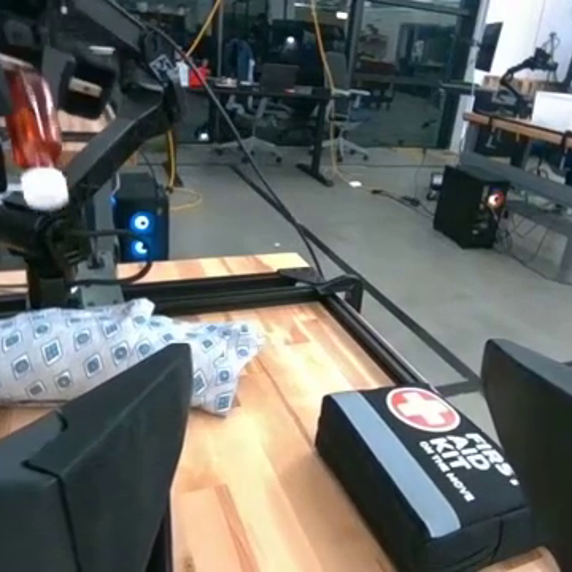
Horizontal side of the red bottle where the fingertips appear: right
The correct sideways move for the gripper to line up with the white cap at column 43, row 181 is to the left.
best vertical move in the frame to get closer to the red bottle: up
